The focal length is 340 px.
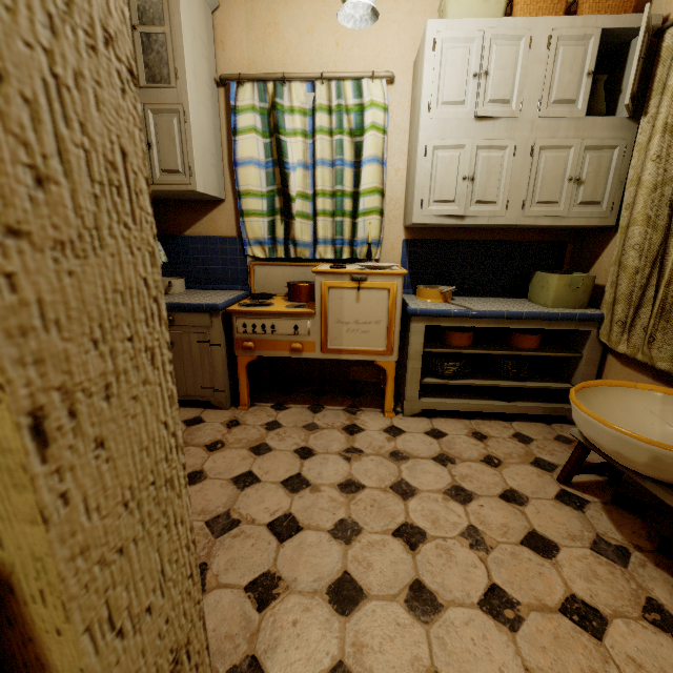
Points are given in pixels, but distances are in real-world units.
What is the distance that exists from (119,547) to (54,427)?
0.61ft

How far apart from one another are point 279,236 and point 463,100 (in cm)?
155

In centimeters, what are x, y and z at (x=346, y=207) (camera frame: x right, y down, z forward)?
(8, -101, 264)

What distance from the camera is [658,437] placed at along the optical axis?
5.17 ft

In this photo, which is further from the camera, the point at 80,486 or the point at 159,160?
the point at 159,160

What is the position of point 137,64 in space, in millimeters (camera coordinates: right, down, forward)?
(-1223, -1668, 2064)

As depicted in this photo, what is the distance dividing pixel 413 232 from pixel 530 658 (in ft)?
8.14

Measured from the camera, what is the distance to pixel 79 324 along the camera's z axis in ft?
1.05

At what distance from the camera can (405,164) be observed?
258 centimetres

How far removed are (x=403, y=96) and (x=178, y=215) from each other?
1983mm

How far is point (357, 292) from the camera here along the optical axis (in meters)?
2.23

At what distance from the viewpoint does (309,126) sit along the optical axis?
253cm

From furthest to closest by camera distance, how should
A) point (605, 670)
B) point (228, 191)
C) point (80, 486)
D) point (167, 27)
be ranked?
point (228, 191), point (167, 27), point (605, 670), point (80, 486)

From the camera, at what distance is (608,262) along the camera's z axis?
2.27m

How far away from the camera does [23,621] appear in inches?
12.9

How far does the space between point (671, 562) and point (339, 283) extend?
6.67ft

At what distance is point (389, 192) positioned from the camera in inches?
104

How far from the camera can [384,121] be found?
244cm

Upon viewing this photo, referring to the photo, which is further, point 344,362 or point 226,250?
point 344,362

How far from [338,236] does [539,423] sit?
205cm

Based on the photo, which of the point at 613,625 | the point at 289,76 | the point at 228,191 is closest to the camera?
the point at 613,625

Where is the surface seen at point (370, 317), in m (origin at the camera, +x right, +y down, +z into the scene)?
(0.23, -0.13, 2.27)
